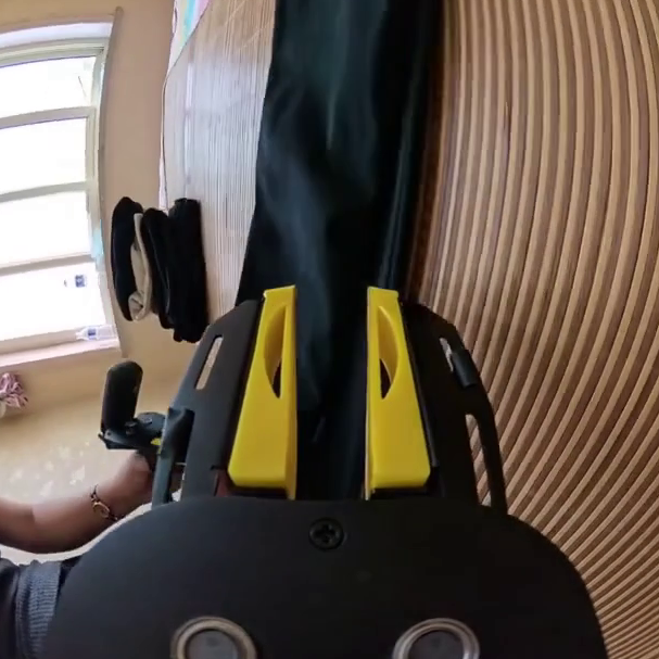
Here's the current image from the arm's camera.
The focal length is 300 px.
> How far off is the spot at pixel [439, 303] from the spot at pixel [446, 304]? Give it in cm.
0.4
> How far away from the viewer does the spot at pixel [249, 154] sit? Give it in cm.
28.0
> what is distance of the spot at pixel [219, 266] to the camera
Give it in cm.
44.1
> Report the depth value at the spot at pixel [446, 304]. Give it in cm.
13.6
> The spot at pixel [439, 303] further away than the spot at pixel [228, 276]?
No.
> The spot at pixel [254, 91] and the spot at pixel [195, 202]: which one is nearer to the camera?
spot at pixel [254, 91]
> I'm wondering how far the spot at pixel [195, 202] is from the spot at pixel [249, 154]. Give it in cm.
28.2
> What is the distance between the spot at pixel [228, 276] and the spot at pixel [219, 266], measured point to point? Give it in cm.
4.5
